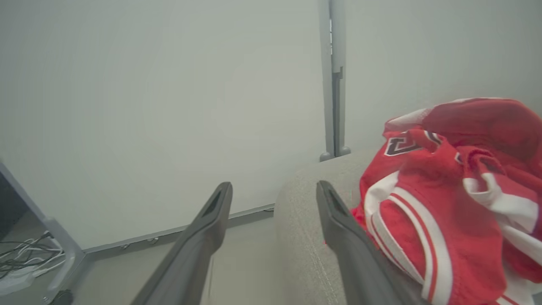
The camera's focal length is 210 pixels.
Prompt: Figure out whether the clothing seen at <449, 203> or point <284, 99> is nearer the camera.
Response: The clothing seen at <449, 203>

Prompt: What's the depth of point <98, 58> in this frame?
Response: About 0.490 metres

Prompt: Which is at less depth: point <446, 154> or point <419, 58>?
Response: Point <446, 154>

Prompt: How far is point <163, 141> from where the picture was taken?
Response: About 0.613 metres

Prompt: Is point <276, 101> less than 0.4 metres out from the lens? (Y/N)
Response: N

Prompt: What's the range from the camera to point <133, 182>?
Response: About 0.650 metres

